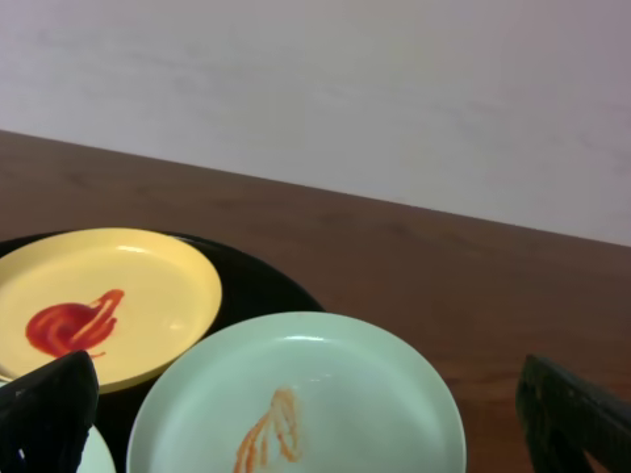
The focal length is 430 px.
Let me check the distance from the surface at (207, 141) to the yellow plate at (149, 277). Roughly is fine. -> 29 cm
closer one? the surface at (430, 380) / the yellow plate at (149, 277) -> the surface at (430, 380)
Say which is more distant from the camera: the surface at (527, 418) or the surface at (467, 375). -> the surface at (467, 375)
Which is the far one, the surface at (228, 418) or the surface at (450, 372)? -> the surface at (450, 372)
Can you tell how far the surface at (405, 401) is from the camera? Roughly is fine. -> 28 cm
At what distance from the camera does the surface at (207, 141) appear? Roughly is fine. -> 59 cm
